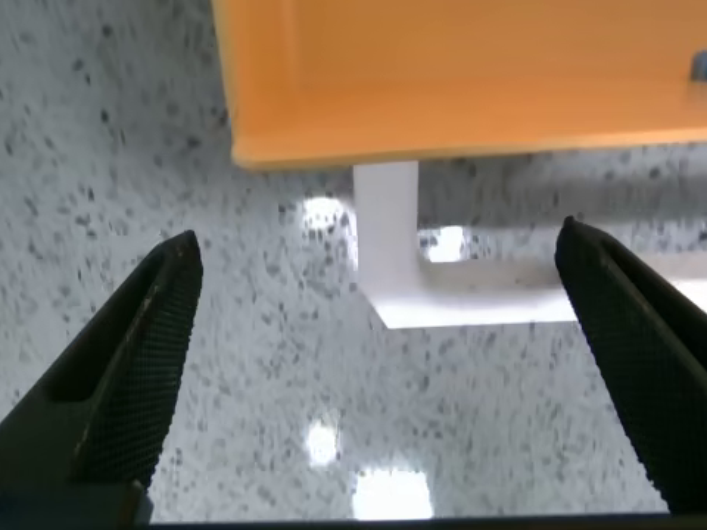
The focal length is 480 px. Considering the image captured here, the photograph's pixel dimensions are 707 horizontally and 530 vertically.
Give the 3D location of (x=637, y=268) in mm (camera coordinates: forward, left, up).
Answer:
(95, -56, -1)

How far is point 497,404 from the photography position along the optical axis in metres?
0.194

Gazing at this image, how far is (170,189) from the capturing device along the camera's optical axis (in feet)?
0.480

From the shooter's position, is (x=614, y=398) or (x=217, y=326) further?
(x=217, y=326)

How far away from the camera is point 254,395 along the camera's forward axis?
0.619 feet

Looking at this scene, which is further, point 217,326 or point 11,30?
point 217,326

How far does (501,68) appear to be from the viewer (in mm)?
130

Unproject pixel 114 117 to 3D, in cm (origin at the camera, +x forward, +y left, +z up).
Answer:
(13.5, 6.9, 4.3)

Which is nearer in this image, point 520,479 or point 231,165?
point 231,165

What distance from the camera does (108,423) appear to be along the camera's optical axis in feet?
0.233

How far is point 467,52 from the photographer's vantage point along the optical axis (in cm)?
12.8

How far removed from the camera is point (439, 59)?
12.9cm

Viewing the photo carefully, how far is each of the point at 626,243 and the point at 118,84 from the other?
0.165 metres

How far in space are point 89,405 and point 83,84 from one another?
0.333ft

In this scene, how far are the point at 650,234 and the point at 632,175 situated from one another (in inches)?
0.92

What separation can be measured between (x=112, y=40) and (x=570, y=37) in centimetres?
12.3

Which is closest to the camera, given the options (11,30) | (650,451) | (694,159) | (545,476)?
(650,451)

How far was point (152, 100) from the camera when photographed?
0.133m

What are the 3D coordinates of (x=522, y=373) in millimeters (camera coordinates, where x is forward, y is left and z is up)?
(186, -65, -42)

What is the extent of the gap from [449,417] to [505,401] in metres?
0.023

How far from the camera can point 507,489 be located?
0.220m

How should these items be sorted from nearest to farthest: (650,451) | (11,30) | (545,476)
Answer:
(650,451) → (11,30) → (545,476)

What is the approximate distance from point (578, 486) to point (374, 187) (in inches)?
6.92
